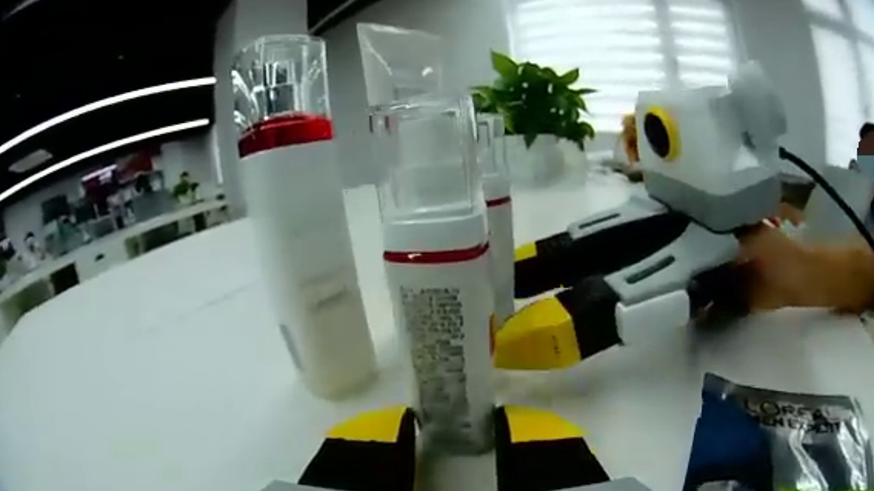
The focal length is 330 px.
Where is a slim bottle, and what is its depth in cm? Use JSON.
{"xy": [433, 207], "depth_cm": 7.8}
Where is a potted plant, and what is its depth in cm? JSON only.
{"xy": [539, 103], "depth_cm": 74.1}
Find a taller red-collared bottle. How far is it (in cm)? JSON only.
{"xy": [288, 160], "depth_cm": 10.9}
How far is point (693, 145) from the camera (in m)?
0.10
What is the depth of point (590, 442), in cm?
10.7
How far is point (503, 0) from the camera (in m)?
1.91
